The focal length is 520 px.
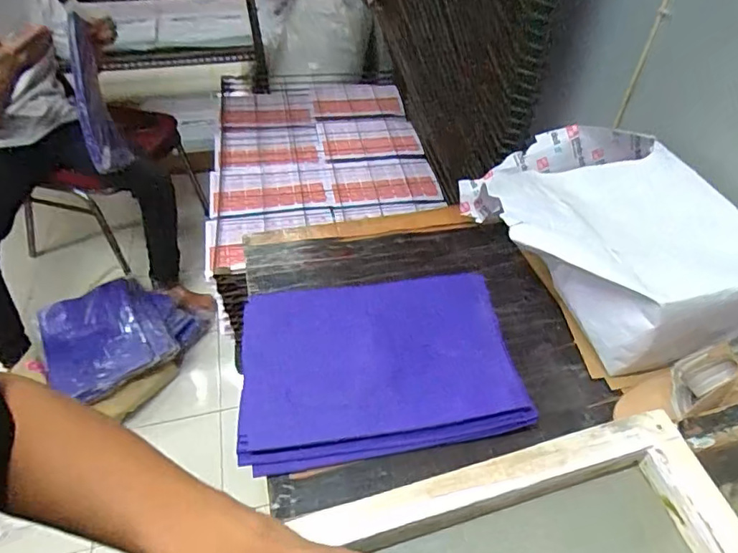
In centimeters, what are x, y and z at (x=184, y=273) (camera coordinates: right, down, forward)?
(-59.5, -0.8, 175.7)

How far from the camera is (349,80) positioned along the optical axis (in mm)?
2035

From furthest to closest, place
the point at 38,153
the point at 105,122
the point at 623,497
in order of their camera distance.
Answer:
the point at 38,153 > the point at 105,122 > the point at 623,497

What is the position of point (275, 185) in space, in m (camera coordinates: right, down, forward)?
(-0.274, -0.268, 1.571)

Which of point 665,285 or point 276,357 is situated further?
point 276,357

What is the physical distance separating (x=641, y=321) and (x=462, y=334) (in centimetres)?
23.5

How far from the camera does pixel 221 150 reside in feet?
5.57

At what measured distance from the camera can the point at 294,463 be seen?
621 millimetres

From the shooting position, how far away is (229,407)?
1579mm

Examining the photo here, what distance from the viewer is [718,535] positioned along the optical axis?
384mm

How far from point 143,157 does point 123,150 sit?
2.60 inches

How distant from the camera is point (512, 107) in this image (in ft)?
3.33

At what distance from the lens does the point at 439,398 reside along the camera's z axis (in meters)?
0.66

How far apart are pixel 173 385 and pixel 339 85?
1221mm

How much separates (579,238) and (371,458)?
381 mm

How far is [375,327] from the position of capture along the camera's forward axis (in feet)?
2.45

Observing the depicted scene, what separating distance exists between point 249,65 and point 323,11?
50.0 centimetres

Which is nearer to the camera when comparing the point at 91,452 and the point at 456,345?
the point at 91,452

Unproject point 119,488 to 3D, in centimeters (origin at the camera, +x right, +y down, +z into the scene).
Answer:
(-14.4, 12.3, 31.6)

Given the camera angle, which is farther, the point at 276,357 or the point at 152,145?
the point at 152,145

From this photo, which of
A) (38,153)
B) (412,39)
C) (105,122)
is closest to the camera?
(412,39)

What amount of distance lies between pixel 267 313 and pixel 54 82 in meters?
1.18

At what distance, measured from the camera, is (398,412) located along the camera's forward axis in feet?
2.14
